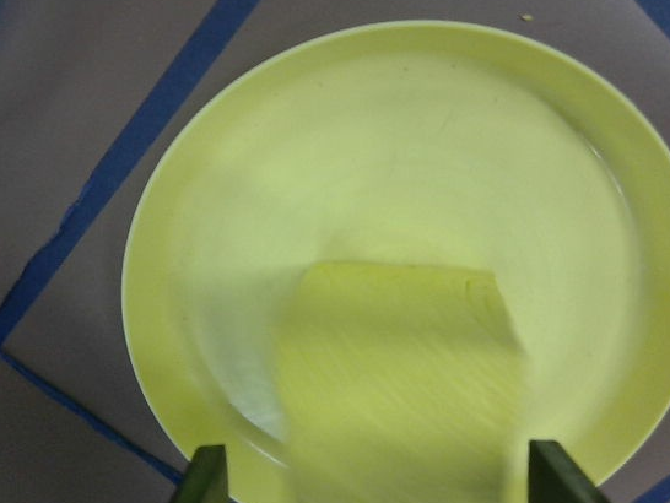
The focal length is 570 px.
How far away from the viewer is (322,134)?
187mm

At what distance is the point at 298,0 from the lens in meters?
0.175

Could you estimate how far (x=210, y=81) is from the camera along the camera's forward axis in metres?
0.184

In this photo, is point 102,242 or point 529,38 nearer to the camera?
point 529,38

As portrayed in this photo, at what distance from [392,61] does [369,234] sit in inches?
2.25

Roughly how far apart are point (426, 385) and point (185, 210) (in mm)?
99

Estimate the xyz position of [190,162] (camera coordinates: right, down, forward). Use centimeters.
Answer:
(-4.8, -2.9, 18.8)

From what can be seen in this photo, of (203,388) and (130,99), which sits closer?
(130,99)

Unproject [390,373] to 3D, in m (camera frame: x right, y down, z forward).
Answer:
(0.018, 0.038, 0.178)

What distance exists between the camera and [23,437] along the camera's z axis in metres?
0.231

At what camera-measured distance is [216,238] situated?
0.199m

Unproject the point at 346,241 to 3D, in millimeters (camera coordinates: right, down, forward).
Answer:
(4, -4, 197)

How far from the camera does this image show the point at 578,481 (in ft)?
0.409

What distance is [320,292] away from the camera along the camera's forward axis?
19.3cm

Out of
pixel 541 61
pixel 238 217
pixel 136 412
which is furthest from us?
pixel 136 412

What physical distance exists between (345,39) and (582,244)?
0.105m

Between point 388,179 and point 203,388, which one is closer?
point 388,179

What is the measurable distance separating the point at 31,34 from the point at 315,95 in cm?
9.3

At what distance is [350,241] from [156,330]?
0.251 feet

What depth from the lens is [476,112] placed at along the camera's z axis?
18.3 cm

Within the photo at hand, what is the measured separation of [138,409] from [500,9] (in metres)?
0.195

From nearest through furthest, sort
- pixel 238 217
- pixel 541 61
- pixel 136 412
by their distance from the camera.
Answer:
pixel 541 61
pixel 238 217
pixel 136 412

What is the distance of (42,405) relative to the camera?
0.226m
